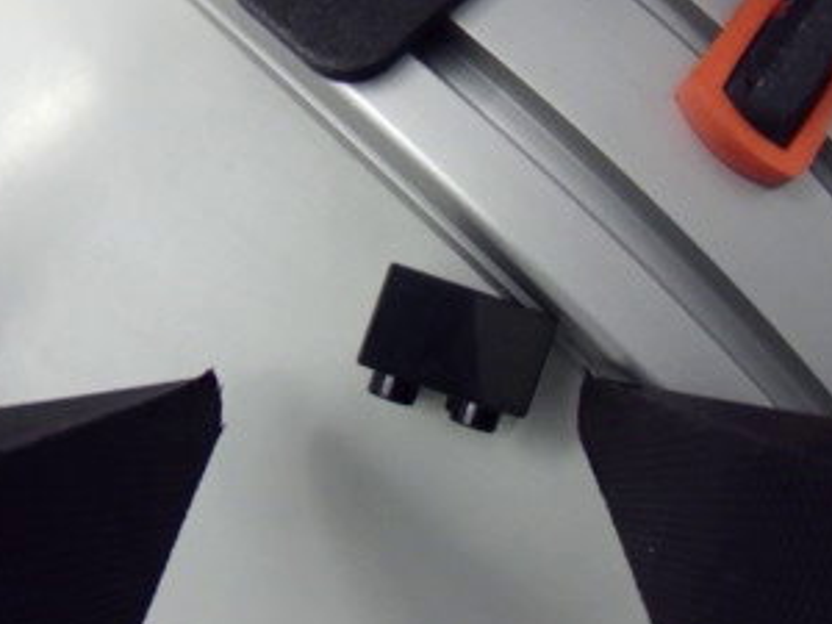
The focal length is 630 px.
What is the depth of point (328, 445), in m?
0.135
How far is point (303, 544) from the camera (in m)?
0.130
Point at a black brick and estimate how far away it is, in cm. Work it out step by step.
Location: (458, 353)
Edge pixels: (369, 324), (538, 379)
Size in the image = √((538 − 369)² + (379 − 324)²) = 178 px
Physical size ≈ 3.2 cm
Distance from the camera = focal length × physical size ÷ size in the image = 630 × 3.2 ÷ 178 = 11.3 cm
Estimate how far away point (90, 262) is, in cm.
14.4
